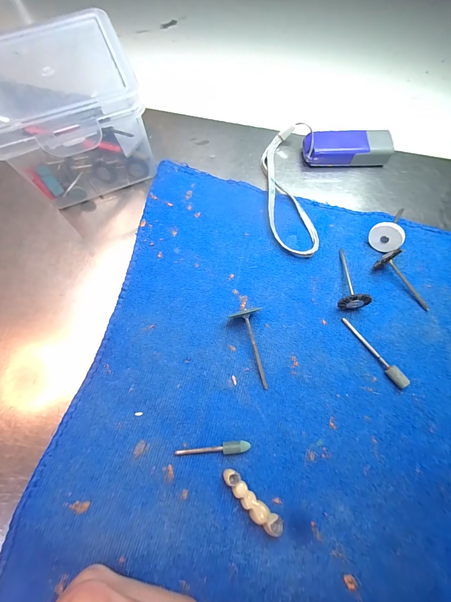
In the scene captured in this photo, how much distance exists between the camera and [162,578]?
0.132m

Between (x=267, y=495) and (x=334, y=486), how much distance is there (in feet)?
0.117

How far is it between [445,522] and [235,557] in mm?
108

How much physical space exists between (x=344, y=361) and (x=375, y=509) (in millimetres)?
76

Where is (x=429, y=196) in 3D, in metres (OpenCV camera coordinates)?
(0.148, -0.076, 0.194)

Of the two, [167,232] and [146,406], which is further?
[167,232]

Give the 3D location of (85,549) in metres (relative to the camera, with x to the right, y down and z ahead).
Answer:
(-0.069, 0.123, 0.133)

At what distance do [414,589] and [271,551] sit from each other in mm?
69

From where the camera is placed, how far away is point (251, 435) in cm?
15.1

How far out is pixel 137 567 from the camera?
13.2 centimetres

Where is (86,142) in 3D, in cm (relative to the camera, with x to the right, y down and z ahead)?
(-7.9, -9.1, 15.4)

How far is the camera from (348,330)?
165 millimetres

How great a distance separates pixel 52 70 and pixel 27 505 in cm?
23.5

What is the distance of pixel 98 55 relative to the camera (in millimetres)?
154

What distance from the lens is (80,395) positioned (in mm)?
156

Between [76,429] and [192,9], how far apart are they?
375 millimetres

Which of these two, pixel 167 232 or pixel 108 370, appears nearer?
pixel 108 370

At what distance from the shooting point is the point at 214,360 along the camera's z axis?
0.533 feet

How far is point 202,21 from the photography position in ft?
0.847

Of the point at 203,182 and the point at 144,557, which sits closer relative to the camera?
the point at 144,557

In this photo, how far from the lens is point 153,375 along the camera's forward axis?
0.161m
